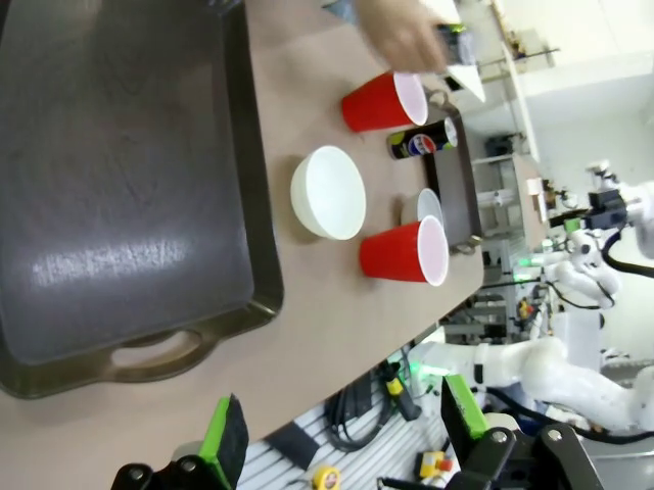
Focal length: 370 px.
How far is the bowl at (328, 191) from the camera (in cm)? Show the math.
True size: about 10.8 cm
Opposite edges: (328, 146), (328, 238)
Size in pixels = 238 - 146 = 92 px
Depth = focal length * true size / size in pixels = 370 * 10.8 / 92 = 43.4 cm
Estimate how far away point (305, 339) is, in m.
0.441
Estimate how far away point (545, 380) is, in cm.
71.9
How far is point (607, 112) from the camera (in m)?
3.342
